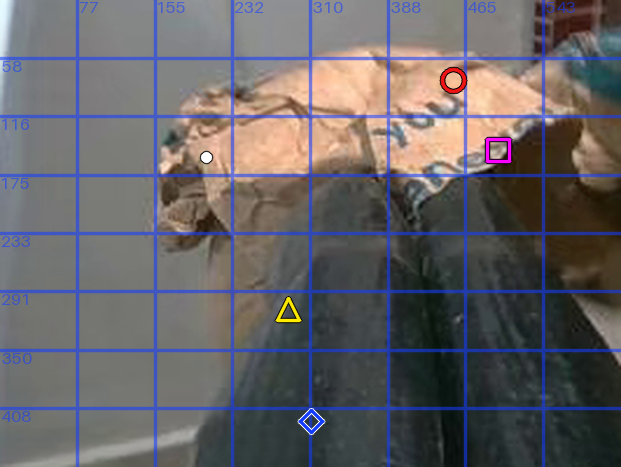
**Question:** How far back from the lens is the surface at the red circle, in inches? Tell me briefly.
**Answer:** The surface at the red circle sits about 4.5 in away.

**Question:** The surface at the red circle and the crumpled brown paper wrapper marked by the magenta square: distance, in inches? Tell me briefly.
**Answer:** ~0.6 in

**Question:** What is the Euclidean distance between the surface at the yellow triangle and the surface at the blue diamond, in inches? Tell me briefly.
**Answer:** It comes to 0.4 in.

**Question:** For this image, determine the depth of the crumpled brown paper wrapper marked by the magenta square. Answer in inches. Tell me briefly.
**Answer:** The depth is 4.1 in.

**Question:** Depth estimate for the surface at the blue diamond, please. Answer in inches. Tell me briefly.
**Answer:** That's 2.4 in.

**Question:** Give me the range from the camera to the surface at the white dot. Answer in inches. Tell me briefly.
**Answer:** It's 5.2 in away.

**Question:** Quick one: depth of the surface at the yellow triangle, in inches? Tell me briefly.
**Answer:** 2.8 in, roughly.

